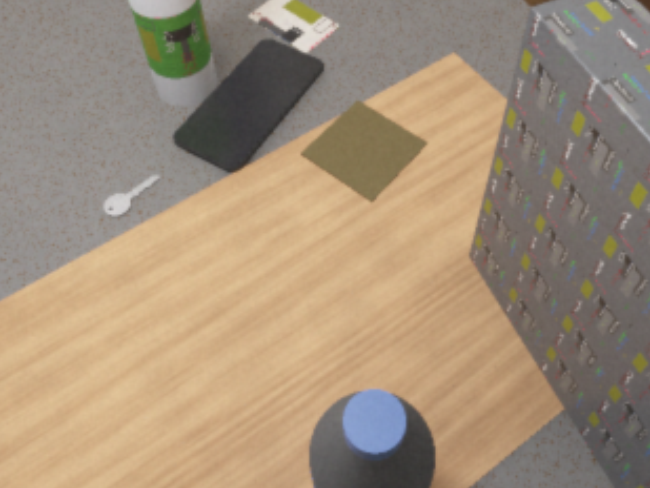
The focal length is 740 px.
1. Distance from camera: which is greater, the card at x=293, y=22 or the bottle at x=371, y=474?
the card
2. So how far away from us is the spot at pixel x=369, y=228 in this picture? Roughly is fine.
63 cm
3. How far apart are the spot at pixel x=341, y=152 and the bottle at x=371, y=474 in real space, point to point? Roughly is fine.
35 cm
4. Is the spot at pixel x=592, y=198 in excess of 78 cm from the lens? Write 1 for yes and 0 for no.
0
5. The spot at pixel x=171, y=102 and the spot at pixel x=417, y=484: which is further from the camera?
the spot at pixel x=171, y=102
